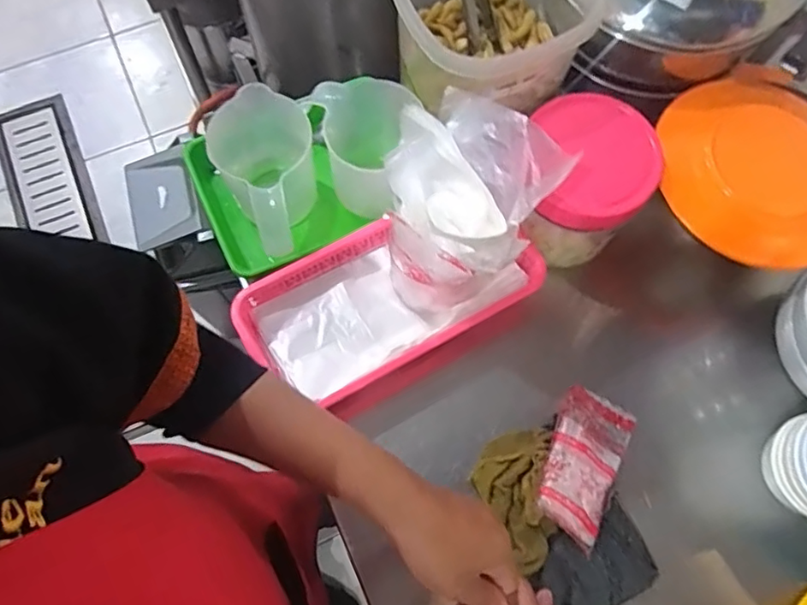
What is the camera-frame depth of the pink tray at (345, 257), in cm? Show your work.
Edges: (317, 402), (545, 275)
Real size across the view ~ 25.2 cm
Size in the image = sqrt((545 - 317)**2 + (402 - 275)**2) = 261 px
Focal length ~ 590 px
Distance from the camera = focal length * real size / size in the image = 590 * 25.2 / 261 = 57.0 cm
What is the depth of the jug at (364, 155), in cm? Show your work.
Edges: (369, 77), (369, 219)
Real size across the view ~ 14.5 cm
Size in the image = 219 - 77 = 142 px
Distance from the camera = focal length * real size / size in the image = 590 * 14.5 / 142 = 60.2 cm
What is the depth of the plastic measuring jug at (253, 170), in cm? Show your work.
Edges: (212, 115), (293, 251)
Real size across the view ~ 15.6 cm
Size in the image = sqrt((293 - 212)**2 + (251 - 115)**2) = 158 px
Distance from the camera = focal length * real size / size in the image = 590 * 15.6 / 158 = 58.3 cm
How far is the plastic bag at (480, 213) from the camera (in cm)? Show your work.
Edges: (520, 113), (402, 302)
Real size across the view ~ 19.5 cm
Size in the image = sqrt((520 - 402)**2 + (302 - 113)**2) = 223 px
Distance from the camera = focal length * real size / size in the image = 590 * 19.5 / 223 = 51.6 cm
